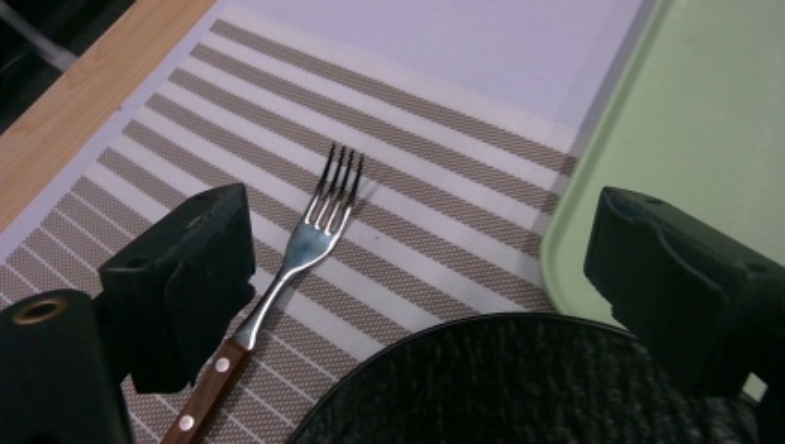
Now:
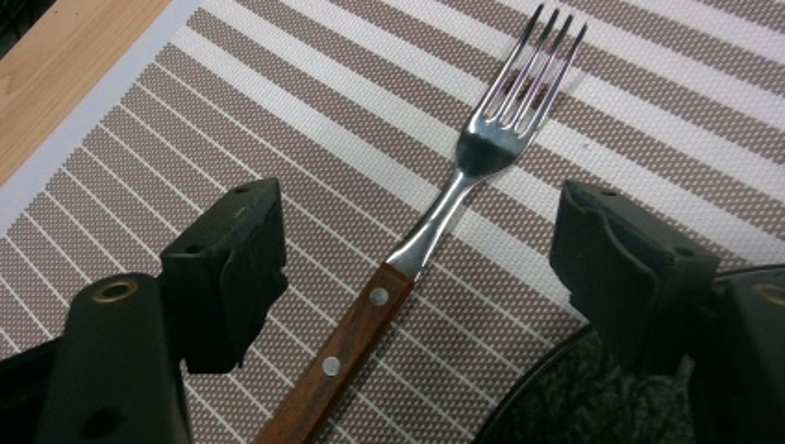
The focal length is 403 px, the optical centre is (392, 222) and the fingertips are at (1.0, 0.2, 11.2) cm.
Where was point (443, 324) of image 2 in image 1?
[276, 381]
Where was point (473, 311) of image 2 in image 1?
[297, 369]
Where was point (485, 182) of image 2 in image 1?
[308, 270]
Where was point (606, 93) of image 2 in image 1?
[392, 197]
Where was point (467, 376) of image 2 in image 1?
[292, 420]
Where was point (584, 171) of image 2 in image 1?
[376, 256]
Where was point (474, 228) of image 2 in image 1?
[300, 305]
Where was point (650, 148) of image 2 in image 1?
[420, 236]
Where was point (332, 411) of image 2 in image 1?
out of view
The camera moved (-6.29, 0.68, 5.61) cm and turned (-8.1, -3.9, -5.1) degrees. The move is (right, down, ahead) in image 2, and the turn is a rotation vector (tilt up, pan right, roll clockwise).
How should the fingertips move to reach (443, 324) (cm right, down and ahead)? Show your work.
In image 1: (276, 381)
Lens distortion: small
Corrected for the turn = (276, 381) rotated by (8.1, 3.9, 5.1) degrees = (299, 307)
Shift in x = 299 - 443 = -144 px
Pixels from centre = 299 - 392 = -93 px
Depth = (focal length * move right - pixels from centre * move ahead) / shift = (403 * (-6.29) - (-93) * 5.61) / (-144) = (-2534.87 - (-521.73)) / (-144) = -2013.14 / (-144) = 14.0 cm
Right of the camera = (x - centre x) * depth / focal length = (443 - 392) * 14.0 / 403 = 1.8 cm
Down from the camera = (y - centre y) * depth / focal length = (324 - 222) * 14.0 / 403 = 3.5 cm
From the fingertips = (right, down, depth) - fingertips = (1.8, 3.5, 14.0) - (1.0, 0.2, 11.2) = (0.8, 3.3, 2.8) cm
Between the fingers? no
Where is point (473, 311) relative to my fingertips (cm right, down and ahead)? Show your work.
In image 1: (297, 369)
Lens distortion: small
Corrected for the turn = (297, 369) rotated by (8.1, 3.9, 5.1) degrees = (319, 298)
Shift in x = 319 - 473 = -154 px
Pixels from centre = 319 - 392 = -73 px
Depth = (focal length * move right - pixels from centre * move ahead) / shift = (403 * (-6.29) - (-73) * 5.61) / (-154) = (-2534.87 - (-409.53)) / (-154) = -2125.34 / (-154) = 13.8 cm
Right of the camera = (x - centre x) * depth / focal length = (473 - 392) * 13.8 / 403 = 2.8 cm
Down from the camera = (y - centre y) * depth / focal length = (311 - 222) * 13.8 / 403 = 3.0 cm
From the fingertips = (right, down, depth) - fingertips = (2.8, 3.0, 13.8) - (1.0, 0.2, 11.2) = (1.8, 2.8, 2.6) cm
Between the fingers? no
